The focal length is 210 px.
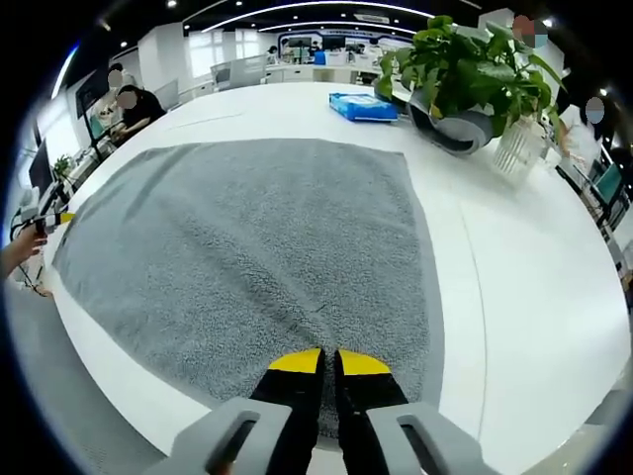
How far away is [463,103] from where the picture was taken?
215mm

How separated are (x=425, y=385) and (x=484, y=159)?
1.476 ft

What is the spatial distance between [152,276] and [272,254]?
4.51 inches

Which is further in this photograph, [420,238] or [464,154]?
[464,154]

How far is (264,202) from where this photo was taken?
0.190 metres

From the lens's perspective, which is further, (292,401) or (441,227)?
(441,227)

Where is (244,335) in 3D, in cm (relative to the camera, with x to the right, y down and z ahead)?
(-5.1, 5.1, 11.5)

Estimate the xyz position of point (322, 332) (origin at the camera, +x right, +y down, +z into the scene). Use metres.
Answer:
(-0.002, 0.046, 0.117)

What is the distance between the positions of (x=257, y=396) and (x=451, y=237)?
0.651ft

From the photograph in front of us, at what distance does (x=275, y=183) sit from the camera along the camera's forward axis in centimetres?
20.9

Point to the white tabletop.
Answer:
(525, 287)

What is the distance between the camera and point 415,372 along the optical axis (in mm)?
103

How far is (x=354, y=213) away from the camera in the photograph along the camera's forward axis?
0.594 feet

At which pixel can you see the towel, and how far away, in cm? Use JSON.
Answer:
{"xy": [257, 257], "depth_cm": 14.7}

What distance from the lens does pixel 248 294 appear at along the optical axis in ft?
0.428

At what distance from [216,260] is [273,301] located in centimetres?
6.1

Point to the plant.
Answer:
[464,64]

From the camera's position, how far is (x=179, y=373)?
0.095 meters

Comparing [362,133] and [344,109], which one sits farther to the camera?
[344,109]

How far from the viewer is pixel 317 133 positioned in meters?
0.308
